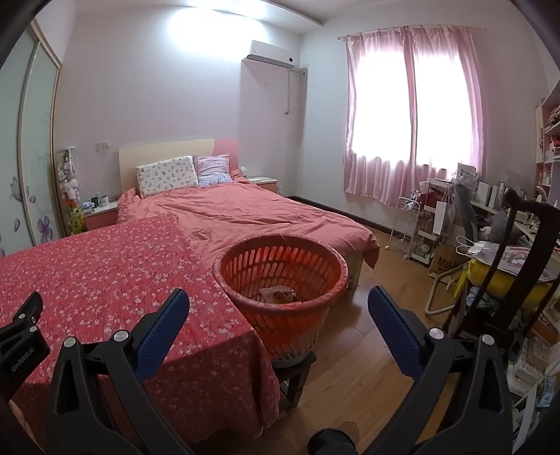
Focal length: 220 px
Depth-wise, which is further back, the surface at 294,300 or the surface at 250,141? The surface at 250,141
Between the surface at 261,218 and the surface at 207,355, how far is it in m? 1.2m
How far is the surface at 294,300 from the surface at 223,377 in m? 0.3m
